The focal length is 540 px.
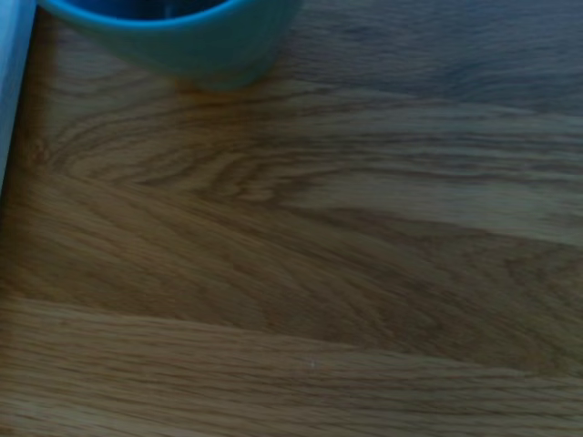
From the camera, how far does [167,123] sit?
218 millimetres

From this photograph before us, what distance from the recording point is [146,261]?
216 millimetres

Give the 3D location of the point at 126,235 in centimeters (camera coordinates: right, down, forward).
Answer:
(-6.8, 0.5, 21.6)

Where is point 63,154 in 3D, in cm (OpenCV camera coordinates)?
(-9.3, -2.7, 21.8)

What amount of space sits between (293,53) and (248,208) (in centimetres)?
6.5

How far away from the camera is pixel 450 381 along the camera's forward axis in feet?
0.697

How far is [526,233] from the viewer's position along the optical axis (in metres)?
0.215

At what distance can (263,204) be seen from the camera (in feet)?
0.710

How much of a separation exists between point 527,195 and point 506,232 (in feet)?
0.055

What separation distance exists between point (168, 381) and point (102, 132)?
0.332ft

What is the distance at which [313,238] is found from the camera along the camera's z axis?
0.216m

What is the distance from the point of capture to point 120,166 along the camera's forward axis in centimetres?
21.8

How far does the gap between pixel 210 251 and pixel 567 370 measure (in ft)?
0.479

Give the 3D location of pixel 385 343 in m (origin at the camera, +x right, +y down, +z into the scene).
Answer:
(0.034, 0.048, 0.213)

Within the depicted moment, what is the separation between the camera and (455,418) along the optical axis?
0.695 feet

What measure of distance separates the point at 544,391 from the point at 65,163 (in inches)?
8.15

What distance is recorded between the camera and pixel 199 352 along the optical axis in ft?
0.703

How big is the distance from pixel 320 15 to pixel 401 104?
48 mm
